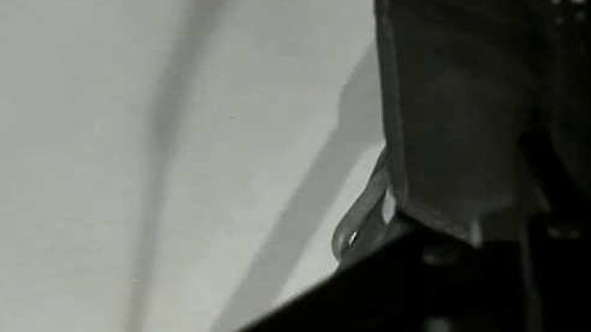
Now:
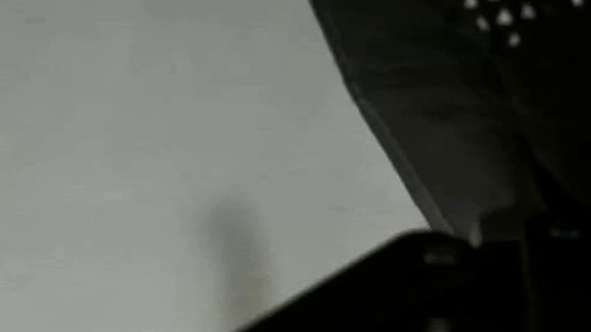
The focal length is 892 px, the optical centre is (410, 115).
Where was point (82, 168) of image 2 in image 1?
out of view
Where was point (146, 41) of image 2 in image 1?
out of view
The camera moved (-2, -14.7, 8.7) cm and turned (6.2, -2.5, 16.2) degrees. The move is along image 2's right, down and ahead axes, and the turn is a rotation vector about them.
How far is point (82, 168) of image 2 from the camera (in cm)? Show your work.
Match in image 1: out of view, so can't triangulate
Estimated depth: about 67.4 cm
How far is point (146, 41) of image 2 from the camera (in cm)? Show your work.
Match in image 1: out of view, so can't triangulate
Estimated depth: about 76.0 cm
